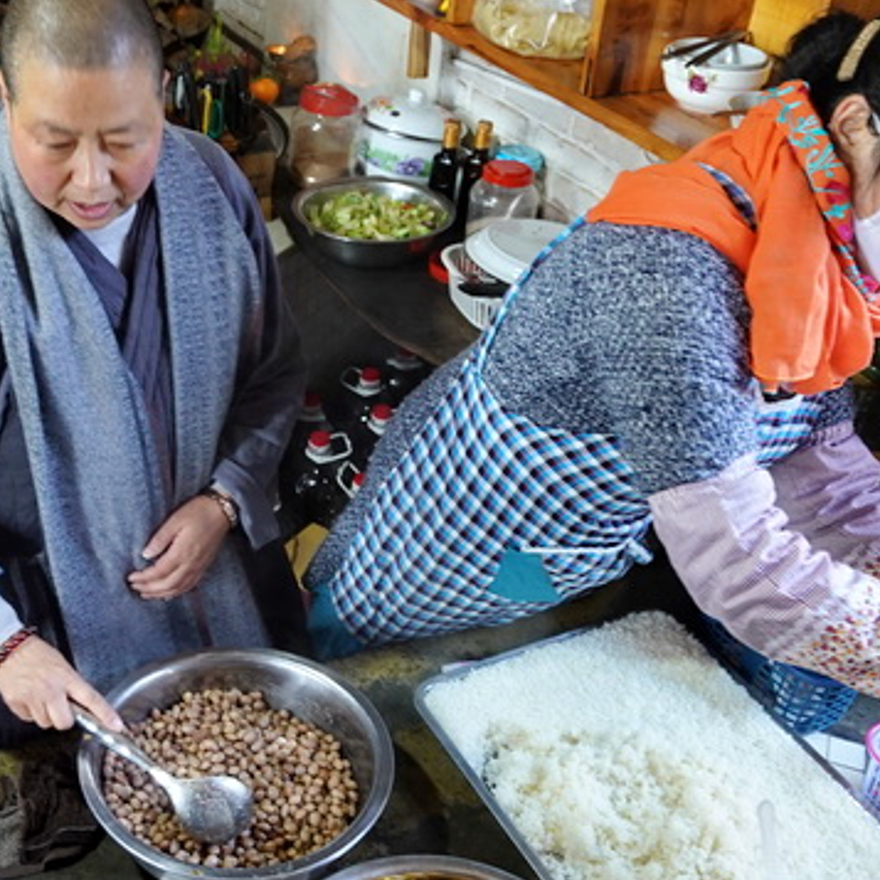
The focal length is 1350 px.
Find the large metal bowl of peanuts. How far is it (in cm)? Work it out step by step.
Pixel: (250, 745)
Opposite edges: (77, 770), (390, 765)
Apparent size = sqrt((390 - 77)**2 + (770 - 765)**2) = 313 px
Real size ~ 30.3 cm
Distance = focal length * real size / apparent size = 1350 * 30.3 / 313 = 130.7 cm
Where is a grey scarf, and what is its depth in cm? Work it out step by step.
Pixel: (112, 412)
Opposite edges: (3, 117), (151, 659)
Apparent size = sqrt((151 - 3)**2 + (659 - 117)**2) = 562 px
Real size ~ 61.5 cm
Distance = focal length * real size / apparent size = 1350 * 61.5 / 562 = 147.7 cm
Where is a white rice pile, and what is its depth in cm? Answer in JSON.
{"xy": [688, 824], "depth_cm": 133.8}
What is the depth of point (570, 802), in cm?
133.7
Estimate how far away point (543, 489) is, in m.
1.47
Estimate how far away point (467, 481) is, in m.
1.53
